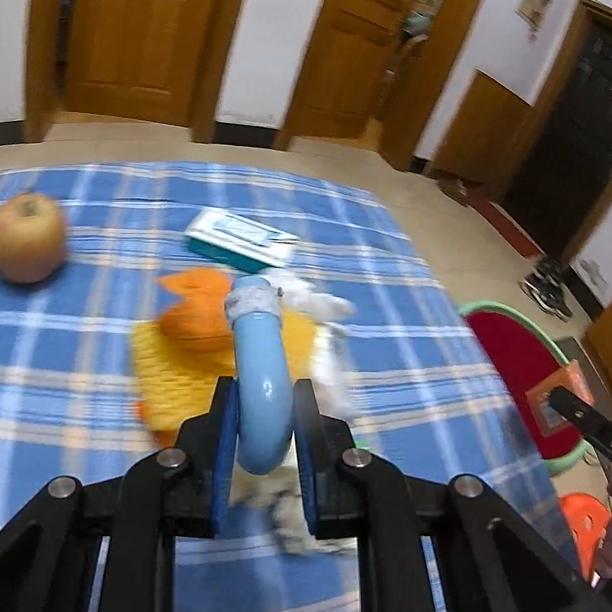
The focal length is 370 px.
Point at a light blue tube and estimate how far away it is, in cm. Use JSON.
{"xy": [259, 353], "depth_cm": 11.8}
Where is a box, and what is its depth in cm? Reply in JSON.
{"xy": [544, 408], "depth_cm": 22.4}
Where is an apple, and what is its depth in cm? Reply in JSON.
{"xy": [28, 237], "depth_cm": 21.2}
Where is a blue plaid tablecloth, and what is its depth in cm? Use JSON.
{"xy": [7, 436], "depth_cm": 16.2}
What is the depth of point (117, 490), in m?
0.07
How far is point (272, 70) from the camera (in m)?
1.57
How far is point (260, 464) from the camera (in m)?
0.11
